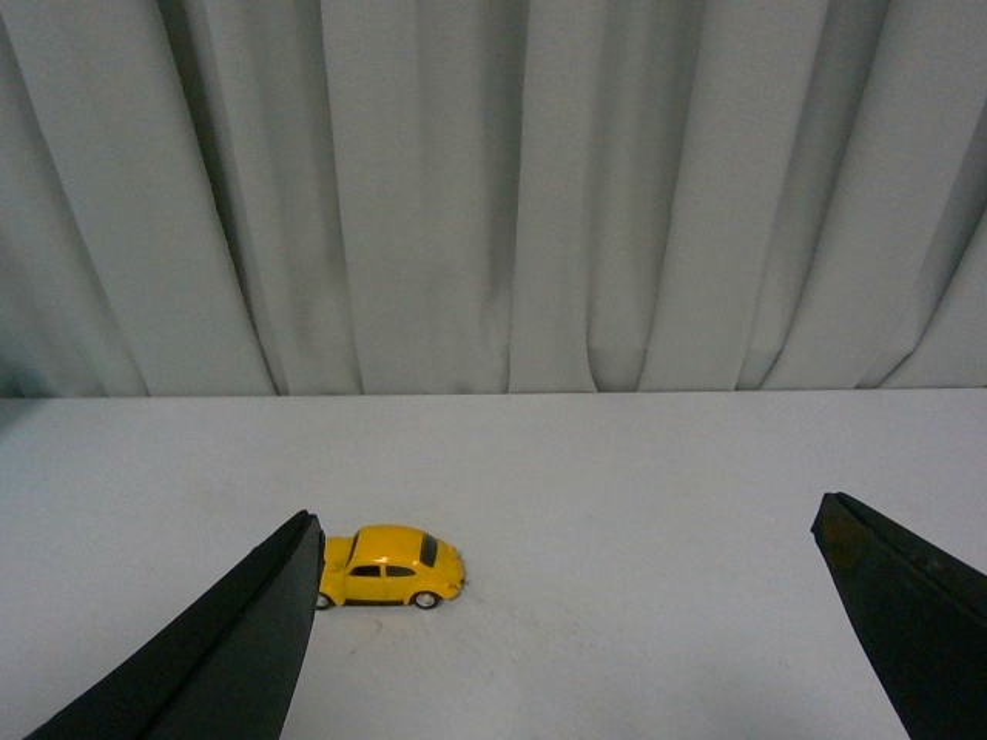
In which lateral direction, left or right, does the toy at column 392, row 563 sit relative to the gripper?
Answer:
left
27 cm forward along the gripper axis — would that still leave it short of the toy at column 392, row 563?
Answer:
no
